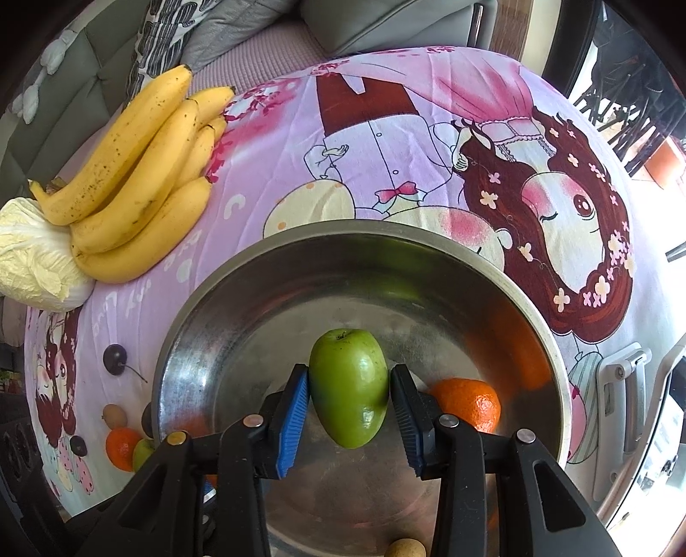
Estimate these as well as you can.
How far is the small orange fruit at column 472, row 401 from where the picture was taken?
A) 9.7 centimetres B) 17.6 centimetres
A
Would you mind estimating how wide the green fruit at column 348, row 372 is?
A) 3.4 centimetres B) 6.6 centimetres
A
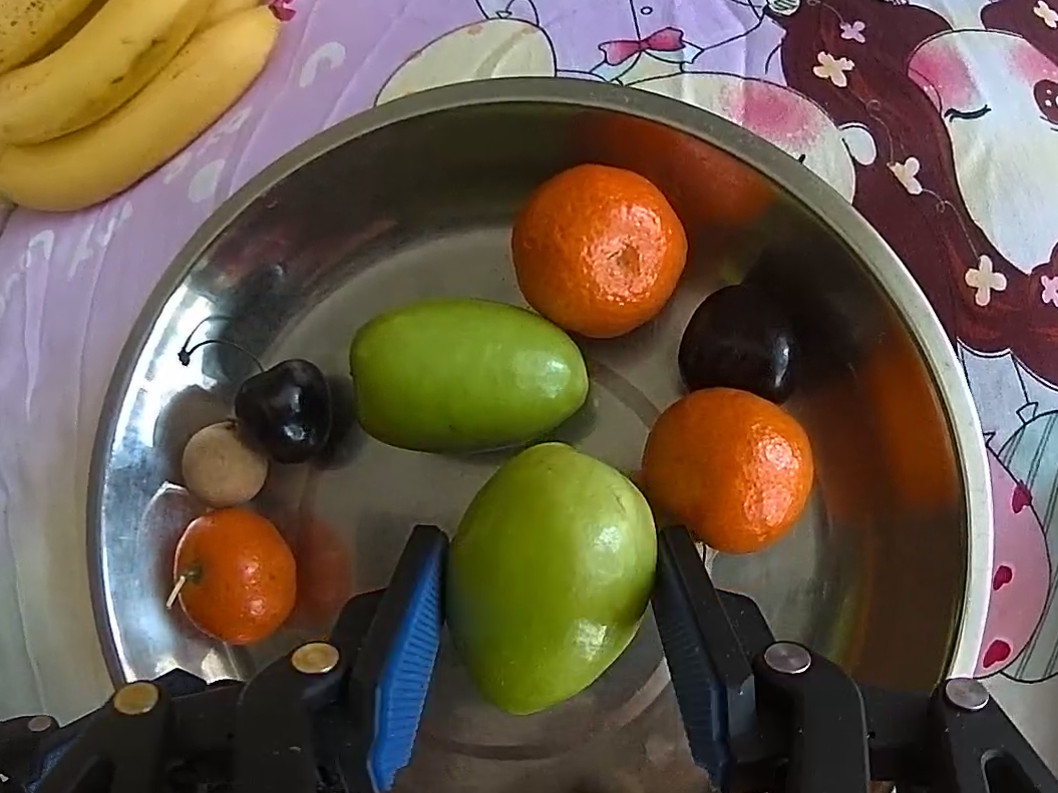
How far is the steel bowl at column 400, row 205 from where the picture was taken?
A) 16.5 centimetres B) 6.0 centimetres C) 9.9 centimetres D) 27.4 centimetres
A
